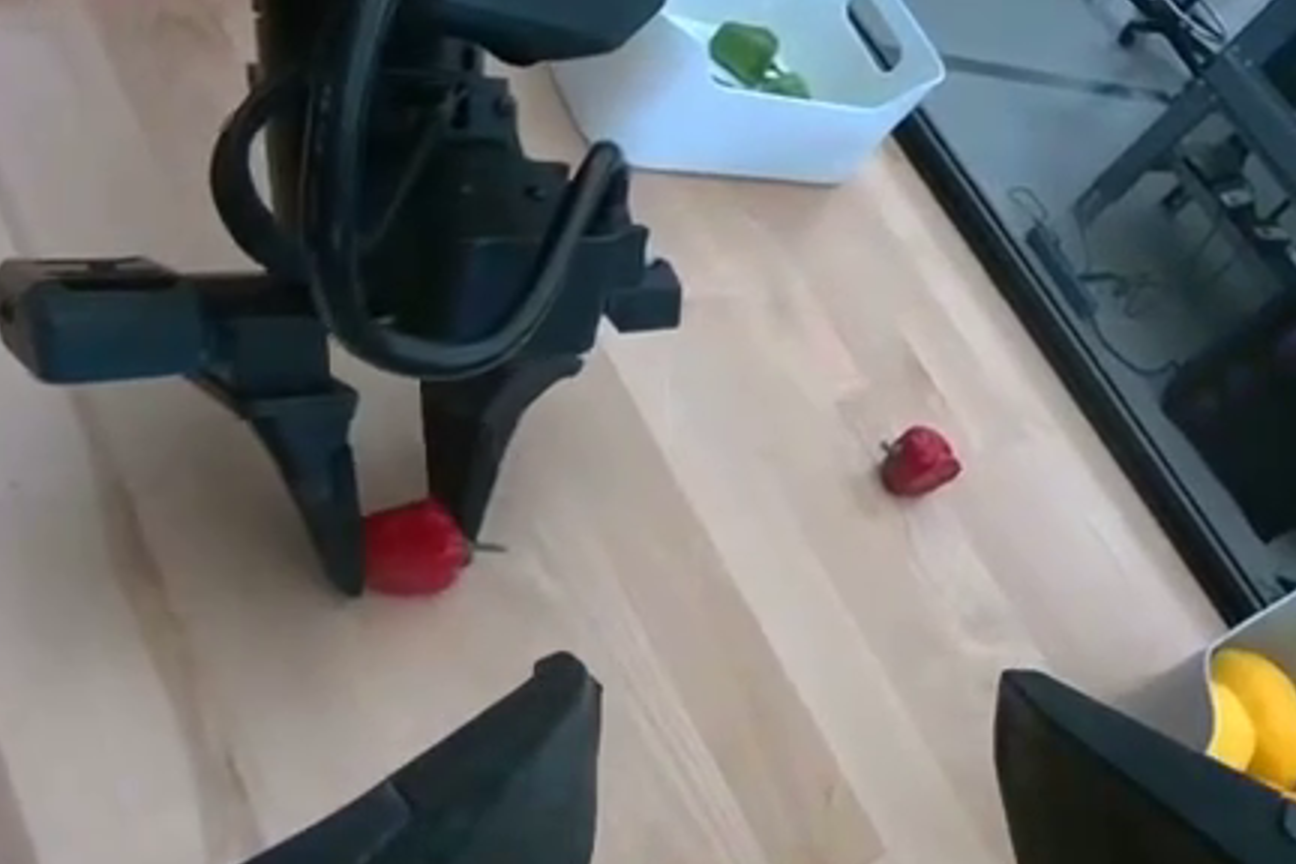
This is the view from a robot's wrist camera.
Question: How wide does the hand have to open to take the pepper? In centimetres, please.
Answer: It's about 3.1cm across.

Question: Figure out whether the pepper or the white tray is nearer the camera.
Answer: Pretty sure it's the pepper.

Question: Range to the lemons? In centimetres, please.
Answer: The camera is 42.3cm from the lemons.

